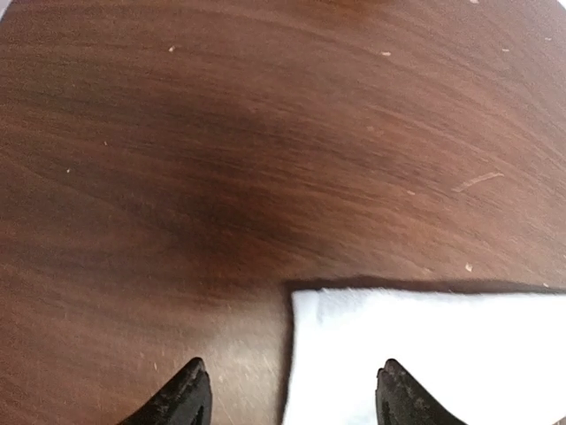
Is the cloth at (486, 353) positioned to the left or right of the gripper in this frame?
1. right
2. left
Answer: 1.
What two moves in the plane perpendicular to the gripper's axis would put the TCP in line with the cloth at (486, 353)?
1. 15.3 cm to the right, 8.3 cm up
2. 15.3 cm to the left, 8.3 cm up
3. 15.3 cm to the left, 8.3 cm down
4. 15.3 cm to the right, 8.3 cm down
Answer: 4.
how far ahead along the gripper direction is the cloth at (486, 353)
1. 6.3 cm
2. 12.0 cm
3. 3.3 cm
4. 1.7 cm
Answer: 1.
